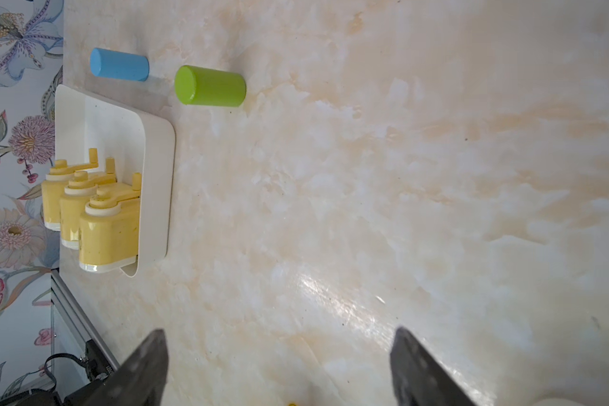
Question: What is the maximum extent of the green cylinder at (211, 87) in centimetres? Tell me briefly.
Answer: Best guess, 6.1 centimeters.

